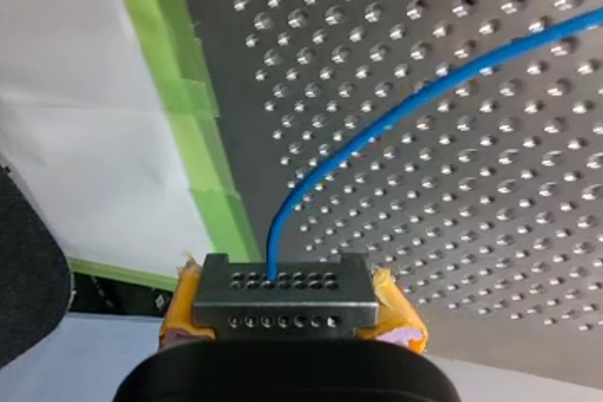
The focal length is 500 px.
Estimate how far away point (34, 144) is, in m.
0.457
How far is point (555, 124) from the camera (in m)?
0.244
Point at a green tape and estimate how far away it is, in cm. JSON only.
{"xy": [121, 273], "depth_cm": 53.8}
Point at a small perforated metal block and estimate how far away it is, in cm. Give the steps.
Pixel: (319, 304)
Edge pixels: (196, 297), (374, 297)
Size in pixels = 374 - 196 = 178 px
Physical size ≈ 4.0 cm
Depth = focal length · physical size / size in pixels = 500 · 4.0 / 178 = 11.2 cm
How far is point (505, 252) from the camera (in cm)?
30.7
